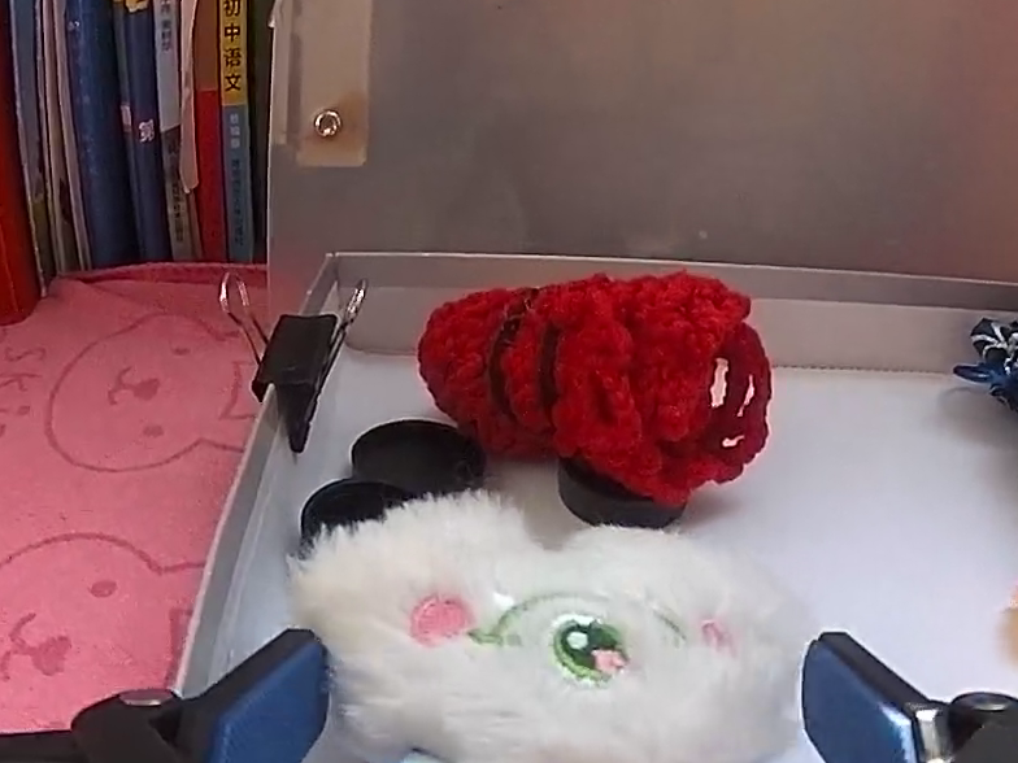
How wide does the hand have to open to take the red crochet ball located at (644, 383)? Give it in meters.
0.044 m, roughly.
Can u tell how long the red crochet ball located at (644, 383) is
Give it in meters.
0.082 m.
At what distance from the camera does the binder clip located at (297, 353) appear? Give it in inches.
8.9 in or so.
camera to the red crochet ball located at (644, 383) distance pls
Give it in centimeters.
The camera is 21.0 cm from the red crochet ball located at (644, 383).
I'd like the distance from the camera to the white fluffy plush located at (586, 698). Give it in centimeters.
About 14.3 cm.
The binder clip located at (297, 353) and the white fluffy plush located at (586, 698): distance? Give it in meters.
The distance is about 0.123 m.
